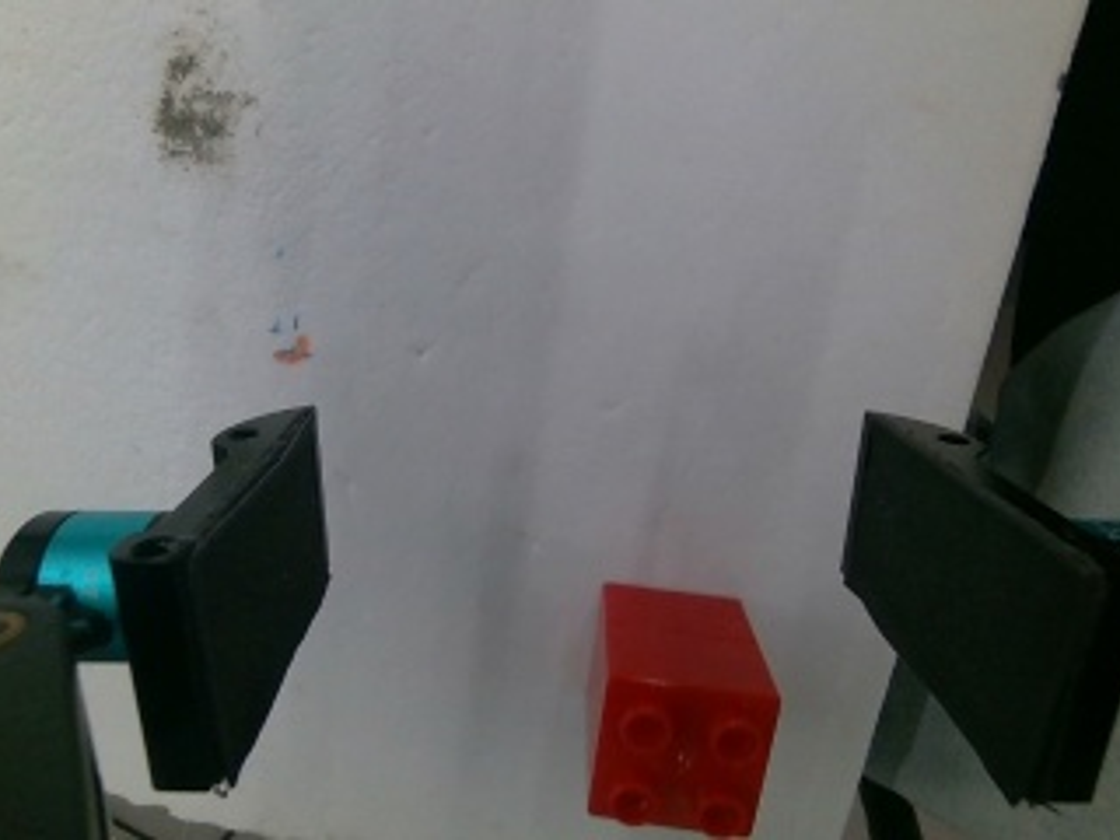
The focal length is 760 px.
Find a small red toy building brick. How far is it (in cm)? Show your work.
Location: (680, 726)
Opposite edges: (601, 705), (779, 715)
Span in the image = sqrt((779 - 601)^2 + (715 - 705)^2) = 178 px
Actual span: about 3.2 cm
Depth = focal length * actual span / span in the image = 760 * 3.2 / 178 = 13.7 cm
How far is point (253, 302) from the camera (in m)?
0.163
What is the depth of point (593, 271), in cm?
15.5
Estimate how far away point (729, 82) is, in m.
0.144
